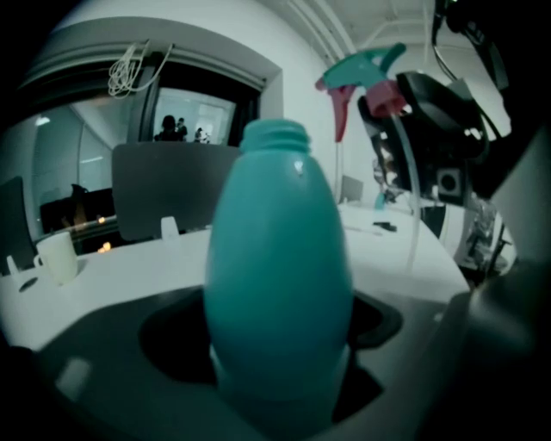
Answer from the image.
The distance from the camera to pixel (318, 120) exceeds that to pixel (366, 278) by 85.4 centimetres.
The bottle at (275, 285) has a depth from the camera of 5.1 centimetres.
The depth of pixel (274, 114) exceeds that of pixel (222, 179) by 37.5 centimetres.
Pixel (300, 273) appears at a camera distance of 5.3 centimetres.
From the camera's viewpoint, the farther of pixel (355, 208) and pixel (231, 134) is pixel (231, 134).
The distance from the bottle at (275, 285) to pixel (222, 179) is 37.7 centimetres.
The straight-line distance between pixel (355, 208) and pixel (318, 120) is 89.5 centimetres.
